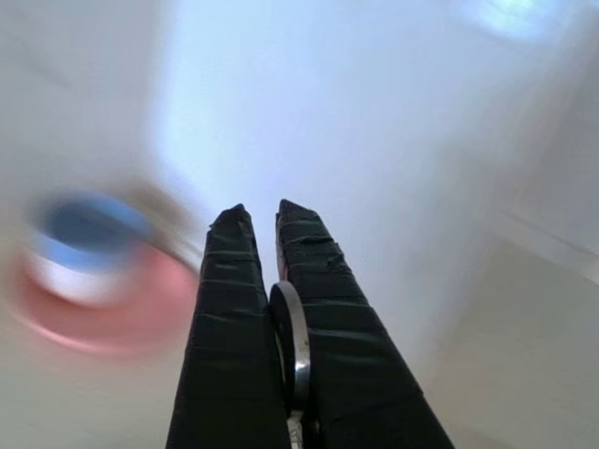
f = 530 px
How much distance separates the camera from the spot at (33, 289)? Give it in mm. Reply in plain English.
Relative to the camera, the spot at (33, 289) sits at a depth of 522 mm.
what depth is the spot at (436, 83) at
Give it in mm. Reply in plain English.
The spot at (436, 83) appears at a camera distance of 386 mm.
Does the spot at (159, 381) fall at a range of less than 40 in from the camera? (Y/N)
Y
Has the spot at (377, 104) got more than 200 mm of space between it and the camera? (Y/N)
Y
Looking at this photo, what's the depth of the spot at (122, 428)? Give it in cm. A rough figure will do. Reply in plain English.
From the lens, the spot at (122, 428) is about 42 cm away.
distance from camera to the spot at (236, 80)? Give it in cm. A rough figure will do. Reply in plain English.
The range from the camera to the spot at (236, 80) is 52 cm.
